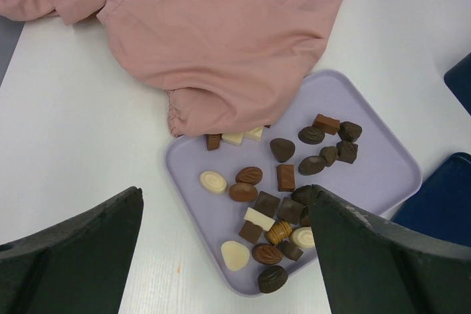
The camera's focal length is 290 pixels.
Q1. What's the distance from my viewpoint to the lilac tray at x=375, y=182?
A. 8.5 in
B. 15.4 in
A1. B. 15.4 in

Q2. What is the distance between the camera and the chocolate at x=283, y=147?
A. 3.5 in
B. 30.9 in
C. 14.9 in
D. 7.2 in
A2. C. 14.9 in

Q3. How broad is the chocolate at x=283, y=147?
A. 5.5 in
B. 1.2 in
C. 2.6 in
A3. B. 1.2 in

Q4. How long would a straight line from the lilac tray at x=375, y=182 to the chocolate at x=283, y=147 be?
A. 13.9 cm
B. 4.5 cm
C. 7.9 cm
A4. A. 13.9 cm

